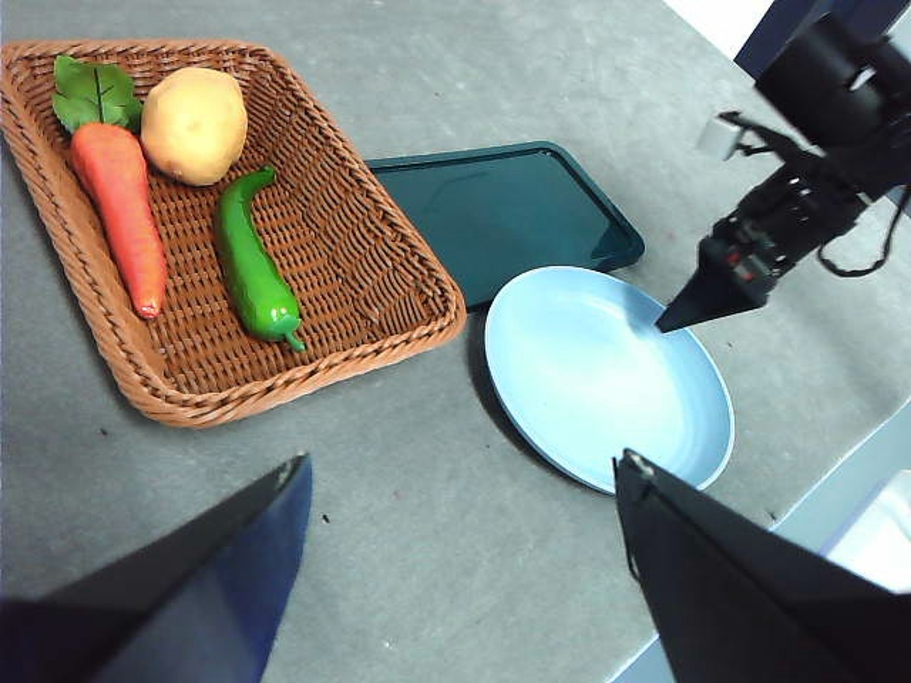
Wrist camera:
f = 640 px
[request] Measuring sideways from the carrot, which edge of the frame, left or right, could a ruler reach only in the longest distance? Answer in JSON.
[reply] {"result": "right"}
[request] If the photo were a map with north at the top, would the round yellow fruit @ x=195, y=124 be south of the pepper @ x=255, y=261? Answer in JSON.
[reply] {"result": "no"}
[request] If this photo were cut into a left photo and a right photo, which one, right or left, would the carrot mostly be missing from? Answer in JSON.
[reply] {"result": "right"}
